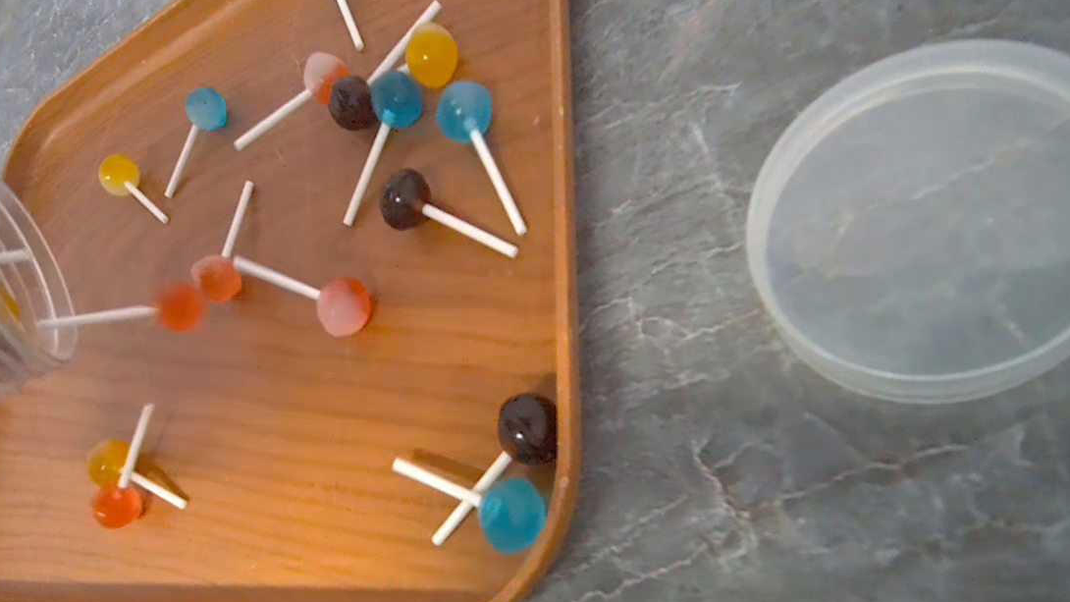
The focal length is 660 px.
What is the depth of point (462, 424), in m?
0.16
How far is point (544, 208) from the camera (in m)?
0.16
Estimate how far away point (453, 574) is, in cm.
15.1
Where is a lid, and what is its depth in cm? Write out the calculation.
Pixel: (955, 199)
Endpoints: (879, 63), (1035, 375)
Size in the image = sqrt((1035 - 879)^2 + (375 - 63)^2) = 349 px
Real size ≈ 5.7 cm
Distance from the camera = focal length * real size / size in the image = 660 * 5.7 / 349 = 10.8 cm
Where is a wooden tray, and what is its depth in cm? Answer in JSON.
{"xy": [288, 416], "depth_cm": 19.2}
